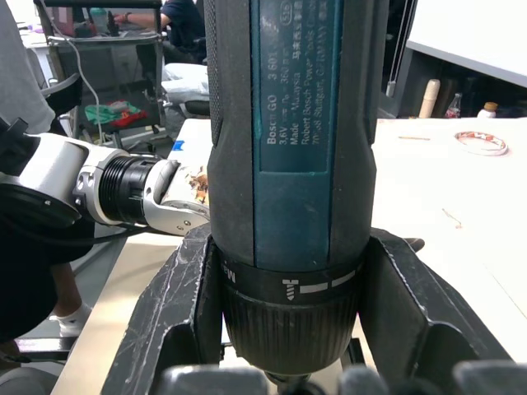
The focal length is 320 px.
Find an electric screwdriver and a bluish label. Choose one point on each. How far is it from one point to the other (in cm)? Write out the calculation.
Electric screwdriver: pixel (295, 65), depth ≈ 5.9 cm
Bluish label: pixel (297, 28), depth ≈ 5.7 cm
Offset across the image ≈ 0.6 cm
Depth offset = 5.9 - 5.7 = 0.2 cm
Distance = sqrt(offset across the image^2 + depth offset^2) = sqrt(0.6^2 + 0.2^2) = 0.6 cm
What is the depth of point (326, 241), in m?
0.067
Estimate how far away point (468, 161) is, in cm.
55.1
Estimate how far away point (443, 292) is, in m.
0.062
